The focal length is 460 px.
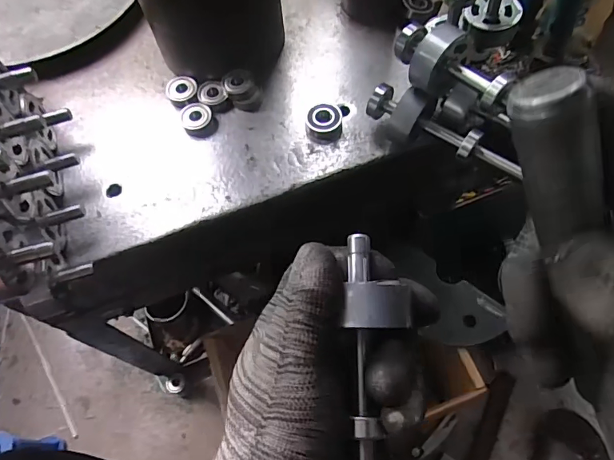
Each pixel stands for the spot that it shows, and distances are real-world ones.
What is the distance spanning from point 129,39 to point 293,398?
0.451 meters

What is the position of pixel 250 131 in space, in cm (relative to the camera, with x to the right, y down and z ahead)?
(-5.4, -9.4, 43.5)

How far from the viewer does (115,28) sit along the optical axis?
1.606ft

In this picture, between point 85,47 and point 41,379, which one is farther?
point 41,379

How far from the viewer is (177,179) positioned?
416 mm

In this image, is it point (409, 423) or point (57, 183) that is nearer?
point (409, 423)

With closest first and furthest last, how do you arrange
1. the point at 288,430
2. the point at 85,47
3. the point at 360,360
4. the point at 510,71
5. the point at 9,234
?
the point at 288,430 < the point at 360,360 < the point at 9,234 < the point at 85,47 < the point at 510,71

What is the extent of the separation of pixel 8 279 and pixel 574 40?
663 millimetres

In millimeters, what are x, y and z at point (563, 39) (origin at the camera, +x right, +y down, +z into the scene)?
(279, -208, 498)

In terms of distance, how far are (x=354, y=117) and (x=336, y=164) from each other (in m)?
0.056

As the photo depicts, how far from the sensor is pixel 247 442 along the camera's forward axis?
18.9cm

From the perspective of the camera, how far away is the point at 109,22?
486 millimetres

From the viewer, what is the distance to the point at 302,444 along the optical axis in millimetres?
185

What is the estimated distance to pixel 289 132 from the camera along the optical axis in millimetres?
431

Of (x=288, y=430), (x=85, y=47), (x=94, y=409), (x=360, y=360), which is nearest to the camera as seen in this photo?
(x=288, y=430)

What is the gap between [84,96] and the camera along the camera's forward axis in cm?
46.7

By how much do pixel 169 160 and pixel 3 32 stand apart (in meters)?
0.249

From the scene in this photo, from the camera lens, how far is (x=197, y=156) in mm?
426

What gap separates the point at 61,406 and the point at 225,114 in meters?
0.616

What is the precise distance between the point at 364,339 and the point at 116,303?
0.324m

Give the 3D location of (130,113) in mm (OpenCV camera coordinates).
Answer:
(-174, -115, 450)

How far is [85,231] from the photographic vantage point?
0.398m

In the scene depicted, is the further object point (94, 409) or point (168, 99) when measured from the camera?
point (94, 409)
